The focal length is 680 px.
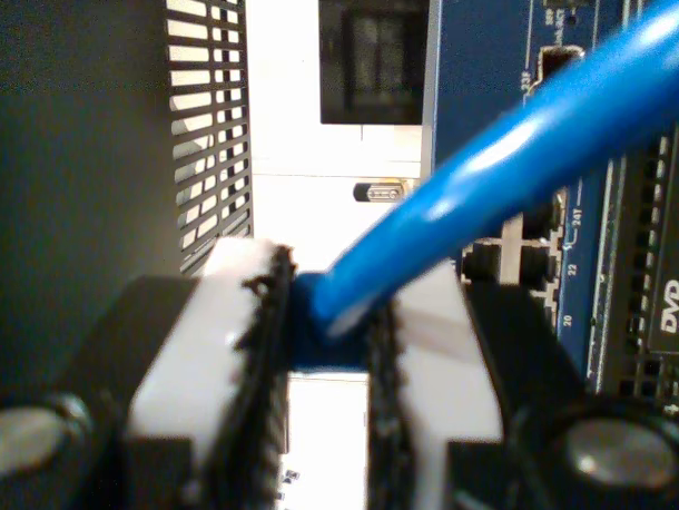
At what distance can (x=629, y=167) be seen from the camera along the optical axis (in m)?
0.159

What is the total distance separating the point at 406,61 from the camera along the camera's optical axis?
263.9cm

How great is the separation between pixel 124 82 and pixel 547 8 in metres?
0.231

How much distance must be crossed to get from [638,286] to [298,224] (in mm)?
2748

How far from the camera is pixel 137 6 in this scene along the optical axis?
34.6 cm

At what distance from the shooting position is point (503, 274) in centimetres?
18.0

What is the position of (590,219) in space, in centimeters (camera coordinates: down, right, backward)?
(-0.9, 6.4, -17.3)

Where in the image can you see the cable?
(509, 156)

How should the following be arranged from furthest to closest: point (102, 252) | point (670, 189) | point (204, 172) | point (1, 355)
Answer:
point (204, 172) → point (102, 252) → point (1, 355) → point (670, 189)

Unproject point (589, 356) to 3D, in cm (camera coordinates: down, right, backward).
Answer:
(2.7, 6.6, -17.8)

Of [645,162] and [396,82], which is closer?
[645,162]

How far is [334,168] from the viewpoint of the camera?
283.8 cm

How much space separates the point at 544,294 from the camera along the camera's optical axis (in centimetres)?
18.0

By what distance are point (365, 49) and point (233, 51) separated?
2.199m

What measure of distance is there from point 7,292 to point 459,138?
0.171m

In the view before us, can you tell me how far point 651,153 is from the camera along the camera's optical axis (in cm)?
15.9

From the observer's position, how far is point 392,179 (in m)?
2.838

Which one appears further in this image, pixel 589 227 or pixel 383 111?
pixel 383 111
